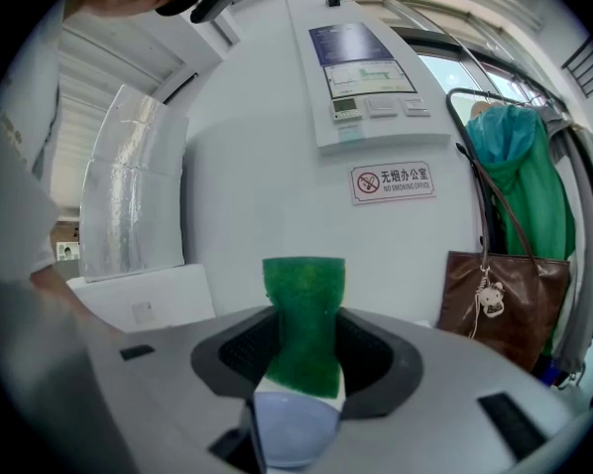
Question: Who's closer to the camera, pixel x=218, y=182 or pixel x=288, y=321?
Answer: pixel x=288, y=321

Question: From where this photo was taken, how far away is pixel x=359, y=168, in metres? Leave out the unit.
Answer: 0.401

Question: Compute the depth of pixel x=367, y=154 in camera coordinates. (in metres) Leave out the unit.
Answer: 0.392

Question: What's the depth of pixel x=329, y=110 in this frame, in metres? Leave out the unit.
Answer: 0.379

Question: Quick check: how far is pixel x=367, y=154 from pixel x=288, y=321, in metres? Leave out the unit.
Answer: 0.484

Question: Quick check: how far is pixel x=252, y=125 from pixel x=329, y=110, in metres? Leave out the unit.
Answer: 0.320

